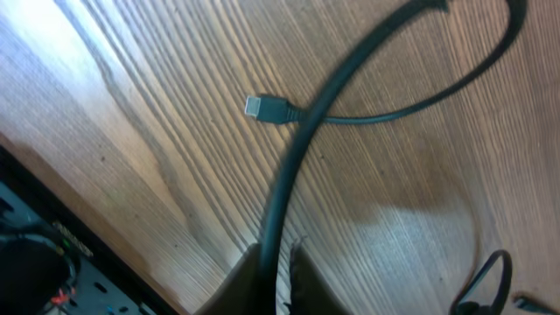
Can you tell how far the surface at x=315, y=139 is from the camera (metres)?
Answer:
Maybe 0.238 m.
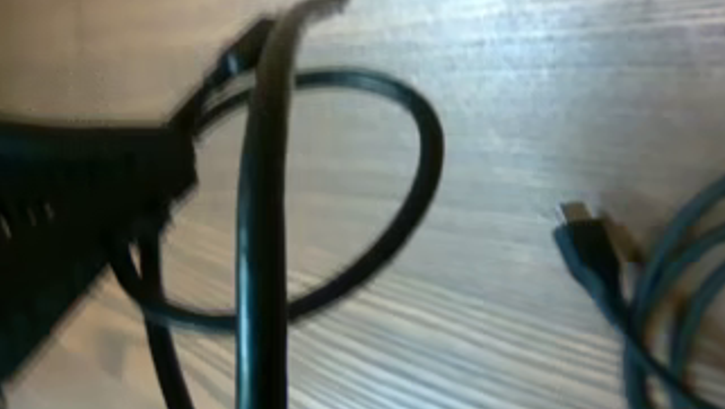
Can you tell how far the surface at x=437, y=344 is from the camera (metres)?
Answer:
Maybe 0.378 m.
